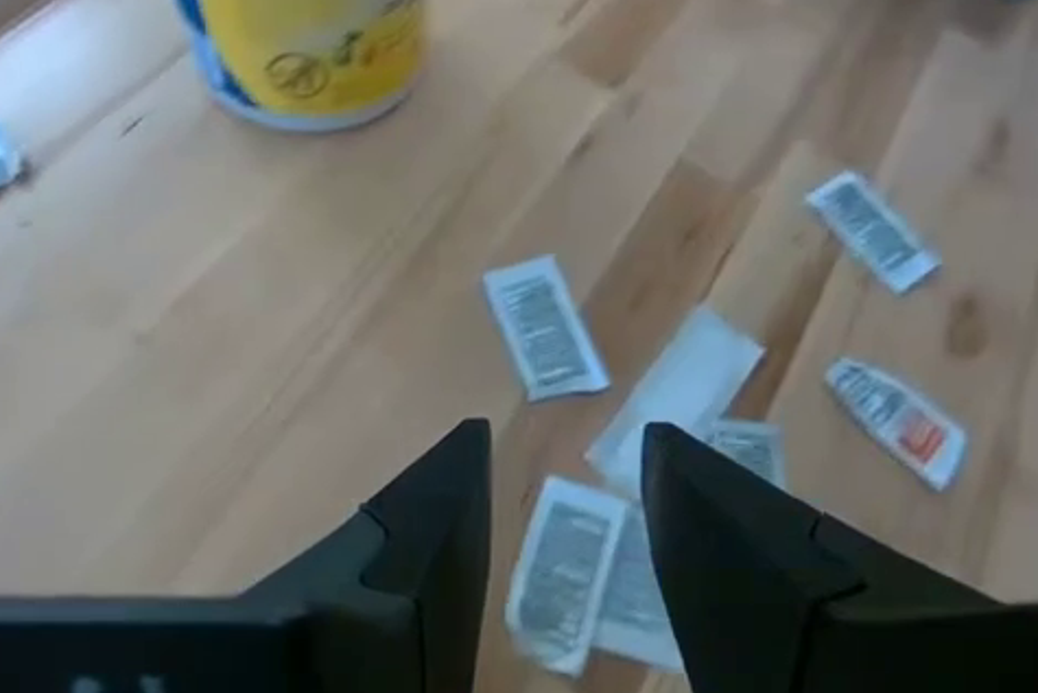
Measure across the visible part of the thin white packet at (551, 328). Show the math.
Real size ~ 3.3 cm
Edge pixels: (509, 346), (579, 317)
Size in pixels = sqrt((579 - 509)**2 + (346 - 317)**2) = 76 px
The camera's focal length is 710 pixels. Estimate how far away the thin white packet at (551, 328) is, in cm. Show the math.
Depth = focal length * real size / size in pixels = 710 * 3.3 / 76 = 30.8 cm
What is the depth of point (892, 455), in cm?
28.7
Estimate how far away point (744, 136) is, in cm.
35.4
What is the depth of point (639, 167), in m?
0.337
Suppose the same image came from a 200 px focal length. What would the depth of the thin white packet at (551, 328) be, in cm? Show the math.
Depth = focal length * real size / size in pixels = 200 * 3.3 / 76 = 8.7 cm
